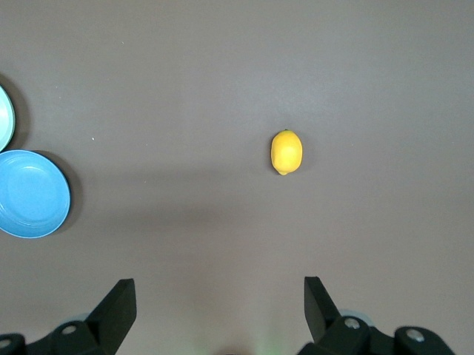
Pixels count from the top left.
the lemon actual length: 8.7 centimetres
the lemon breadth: 5.8 centimetres
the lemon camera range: 54.6 centimetres
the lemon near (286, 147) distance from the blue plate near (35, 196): 55.7 centimetres
